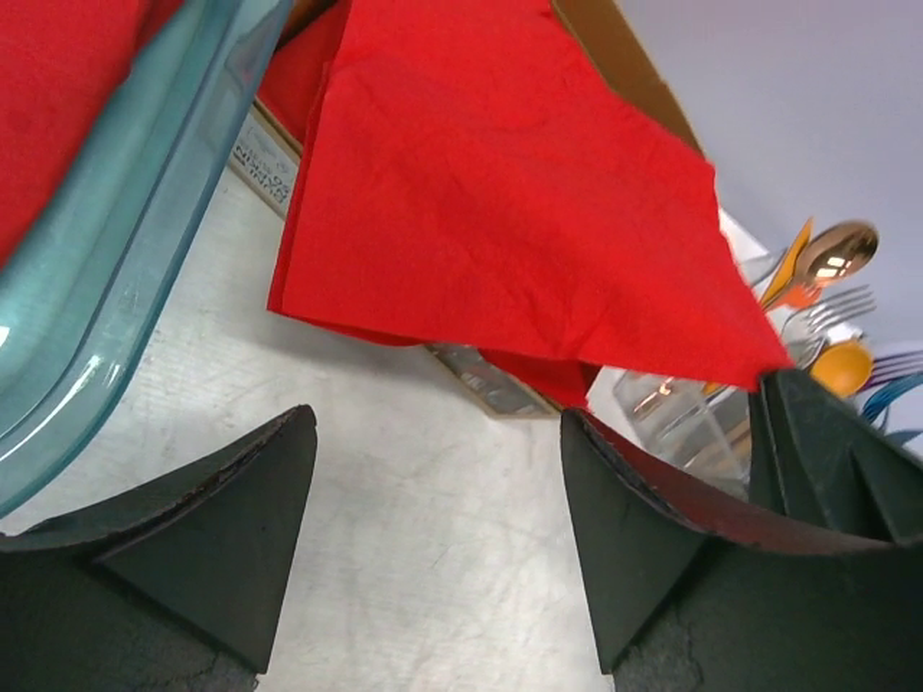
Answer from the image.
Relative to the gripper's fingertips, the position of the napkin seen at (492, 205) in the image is higher.
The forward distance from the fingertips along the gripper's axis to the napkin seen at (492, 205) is 8.6 centimeters.
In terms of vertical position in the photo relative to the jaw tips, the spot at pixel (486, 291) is further up.
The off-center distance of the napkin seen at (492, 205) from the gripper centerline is 1.6 centimeters to the right.
